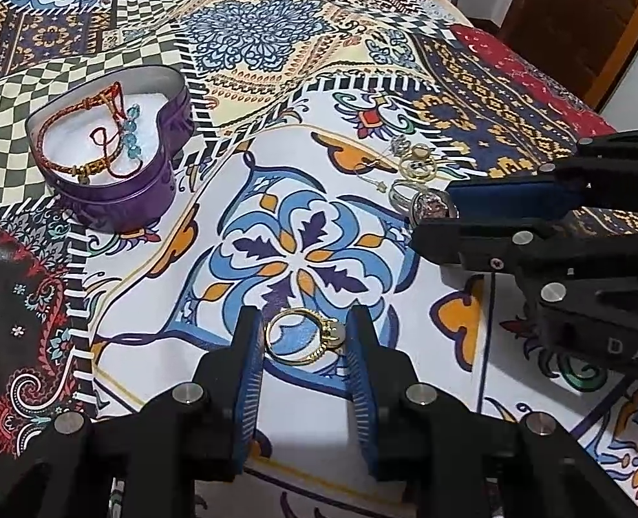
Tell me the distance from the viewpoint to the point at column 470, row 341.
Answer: 0.125 m
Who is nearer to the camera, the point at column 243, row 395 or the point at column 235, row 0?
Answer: The point at column 243, row 395
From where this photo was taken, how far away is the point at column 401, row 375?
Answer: 0.090 m
